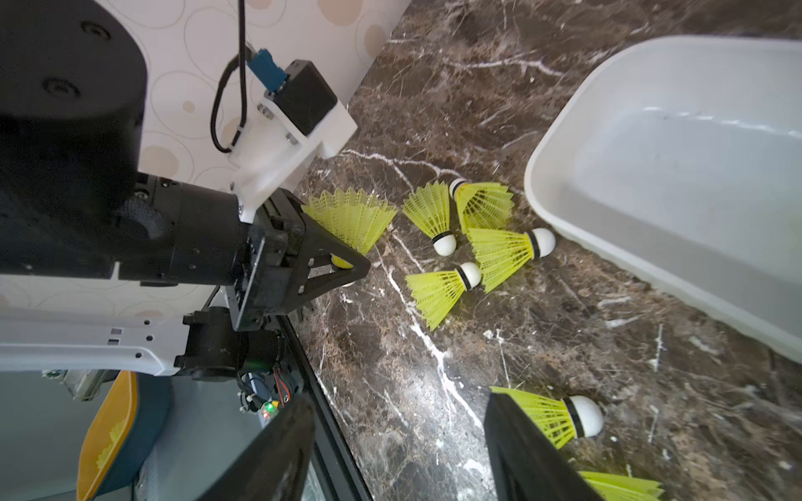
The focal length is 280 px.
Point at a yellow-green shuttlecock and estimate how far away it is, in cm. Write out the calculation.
Position in the image: (502, 249)
Endpoints: (476, 260), (554, 236)
Apparent size = √((554 - 476)² + (260 - 236)²) = 82 px
True size ≈ 7.9 cm
Depth = focal length · true size / apparent size = 280 · 7.9 / 82 = 27.0 cm
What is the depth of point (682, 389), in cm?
20.7
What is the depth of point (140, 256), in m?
0.14
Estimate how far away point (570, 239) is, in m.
0.28
